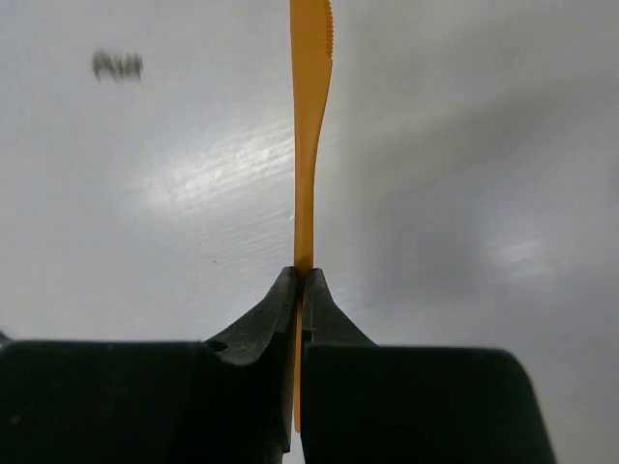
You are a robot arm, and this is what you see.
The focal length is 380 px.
Q: I'd like the distance from the camera to point (258,334). No need to be exact. Say it as you would aloud.
A: Eighty-two millimetres.
Q: Estimate depth: point (511,174). No need to be exact. Say it as you would aloud.
A: Two hundred millimetres.
Q: Between point (247,46) and point (275,277), which is at greater depth?
A: Point (275,277).
